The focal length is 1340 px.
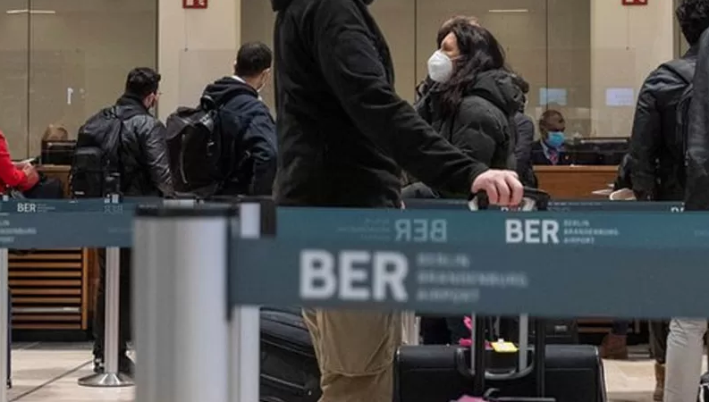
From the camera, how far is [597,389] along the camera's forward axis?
2.83m

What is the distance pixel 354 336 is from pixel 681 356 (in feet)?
7.90

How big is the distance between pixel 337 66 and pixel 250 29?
8.92m

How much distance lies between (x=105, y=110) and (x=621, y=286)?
649 cm

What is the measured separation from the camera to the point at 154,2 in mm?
11538

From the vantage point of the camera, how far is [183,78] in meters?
10.3

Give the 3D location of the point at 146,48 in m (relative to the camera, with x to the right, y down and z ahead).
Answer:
(-1.79, -1.31, 11.49)

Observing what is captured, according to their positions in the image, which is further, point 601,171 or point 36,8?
point 36,8

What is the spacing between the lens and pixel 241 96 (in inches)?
237

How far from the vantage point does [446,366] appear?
284 cm

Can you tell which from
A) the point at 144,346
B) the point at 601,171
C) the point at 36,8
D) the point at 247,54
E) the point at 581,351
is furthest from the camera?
the point at 36,8

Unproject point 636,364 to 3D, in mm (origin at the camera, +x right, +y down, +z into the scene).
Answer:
(1750, 1015, 8368)

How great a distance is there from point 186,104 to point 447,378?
776 centimetres

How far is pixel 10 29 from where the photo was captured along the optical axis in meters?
11.7

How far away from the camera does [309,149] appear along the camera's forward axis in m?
3.16

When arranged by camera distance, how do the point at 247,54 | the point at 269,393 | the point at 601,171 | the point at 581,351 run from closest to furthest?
1. the point at 581,351
2. the point at 269,393
3. the point at 247,54
4. the point at 601,171

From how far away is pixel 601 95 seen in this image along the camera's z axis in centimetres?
1069

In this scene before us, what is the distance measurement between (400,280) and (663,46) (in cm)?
957

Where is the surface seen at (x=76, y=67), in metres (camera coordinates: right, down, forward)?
(-2.40, -1.15, 11.52)

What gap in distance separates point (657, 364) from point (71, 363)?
3.77 metres

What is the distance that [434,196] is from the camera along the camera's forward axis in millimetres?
5882

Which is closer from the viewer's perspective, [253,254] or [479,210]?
[253,254]

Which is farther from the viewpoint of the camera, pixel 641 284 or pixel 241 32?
pixel 241 32
